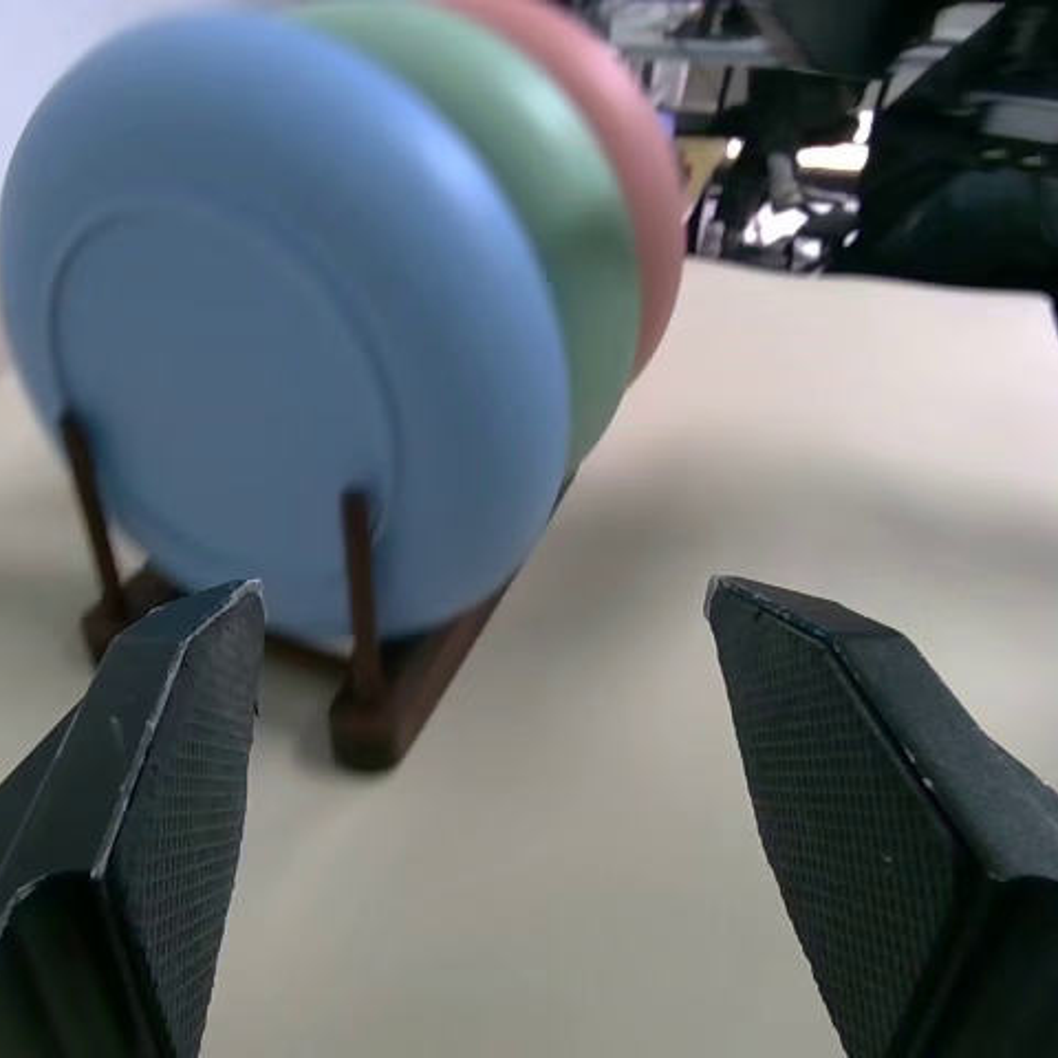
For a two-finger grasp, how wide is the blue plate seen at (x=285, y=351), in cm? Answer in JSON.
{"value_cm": 16.9}
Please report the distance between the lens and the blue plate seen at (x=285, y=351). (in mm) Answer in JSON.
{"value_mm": 211}
